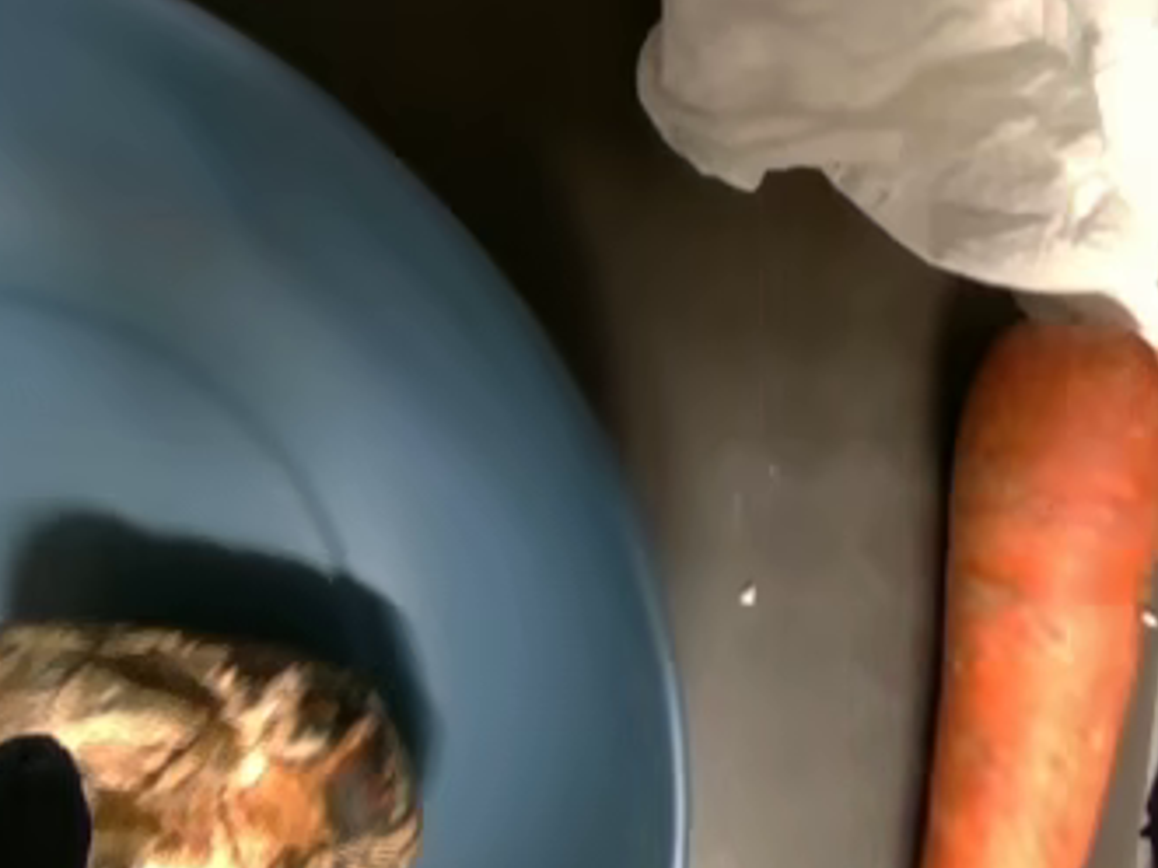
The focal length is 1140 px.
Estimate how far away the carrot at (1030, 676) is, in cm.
15.4
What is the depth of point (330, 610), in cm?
16.8
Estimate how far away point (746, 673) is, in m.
0.18
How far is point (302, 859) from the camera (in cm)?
15.5
